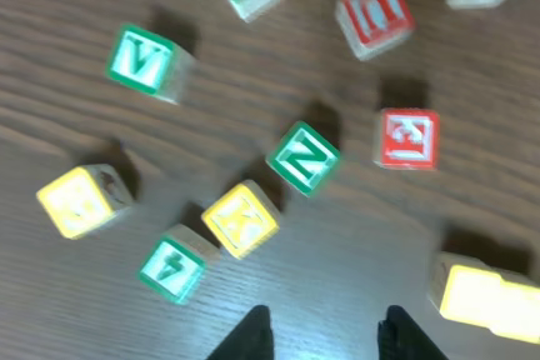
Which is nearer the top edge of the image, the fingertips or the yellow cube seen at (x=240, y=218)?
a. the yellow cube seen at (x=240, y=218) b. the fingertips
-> a
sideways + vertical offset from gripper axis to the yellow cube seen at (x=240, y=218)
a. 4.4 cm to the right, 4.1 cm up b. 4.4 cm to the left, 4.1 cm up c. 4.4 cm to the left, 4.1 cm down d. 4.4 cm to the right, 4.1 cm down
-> c
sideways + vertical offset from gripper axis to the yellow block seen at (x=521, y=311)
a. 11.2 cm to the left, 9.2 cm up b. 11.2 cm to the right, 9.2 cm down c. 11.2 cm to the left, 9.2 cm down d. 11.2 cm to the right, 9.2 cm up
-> b
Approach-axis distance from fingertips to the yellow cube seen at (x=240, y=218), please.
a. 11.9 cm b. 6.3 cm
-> a
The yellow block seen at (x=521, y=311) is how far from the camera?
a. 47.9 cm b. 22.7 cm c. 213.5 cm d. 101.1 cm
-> b
